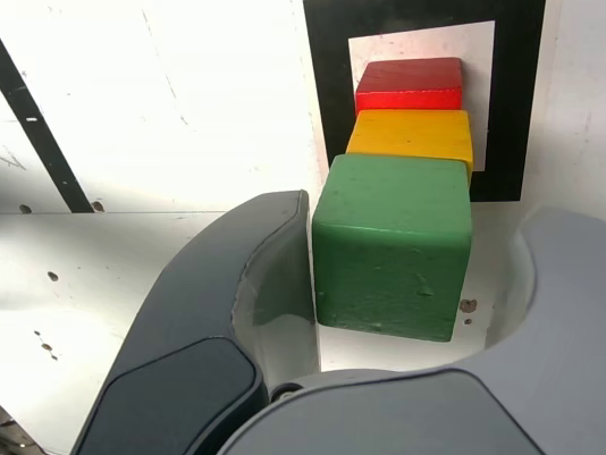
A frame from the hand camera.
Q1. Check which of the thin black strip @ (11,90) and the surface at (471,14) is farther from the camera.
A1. Of the thin black strip @ (11,90) and the surface at (471,14), the one sitting further away is the thin black strip @ (11,90).

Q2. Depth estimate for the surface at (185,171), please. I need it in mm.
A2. The estimated depth of the surface at (185,171) from the camera is 266mm.

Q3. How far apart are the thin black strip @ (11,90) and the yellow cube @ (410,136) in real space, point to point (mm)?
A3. The Euclidean distance from the thin black strip @ (11,90) to the yellow cube @ (410,136) measures 240mm.

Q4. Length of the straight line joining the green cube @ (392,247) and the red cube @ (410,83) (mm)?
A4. The green cube @ (392,247) and the red cube @ (410,83) are 95mm apart.

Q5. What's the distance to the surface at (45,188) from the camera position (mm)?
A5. The camera is separated from the surface at (45,188) by 302mm.

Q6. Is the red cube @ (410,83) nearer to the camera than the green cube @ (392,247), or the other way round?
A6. Between the green cube @ (392,247) and the red cube @ (410,83), the lens is nearest to the green cube.

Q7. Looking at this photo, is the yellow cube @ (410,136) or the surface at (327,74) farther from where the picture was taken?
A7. Depth comparison of the yellow cube @ (410,136) and the surface at (327,74): the farther is the surface at (327,74).

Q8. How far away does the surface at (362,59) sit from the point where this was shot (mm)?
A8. The surface at (362,59) appears at a camera distance of 205mm.

